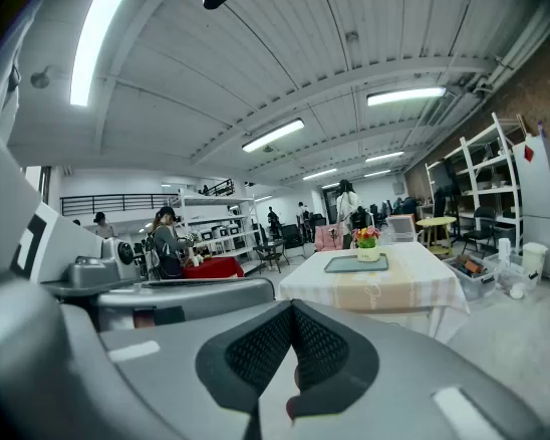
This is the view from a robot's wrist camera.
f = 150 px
is the potted flower located at column 368, row 244 closer than 5.7 ft to the camera
Yes or no?
Answer:
Yes
Tell me how far into the scene the spot at column 195, row 119 sits, measured from the camera.
Answer:
6.6 ft
Give me the range from the camera to the spot at column 309, row 170.
Answer:
17.3 ft
How much is the distance from the potted flower located at column 368, row 244 to the spot at column 379, row 149?
Answer:
16.4 ft
farther from camera: the spot at column 287, row 149 than the spot at column 247, row 104? Yes or no?
Answer:
Yes
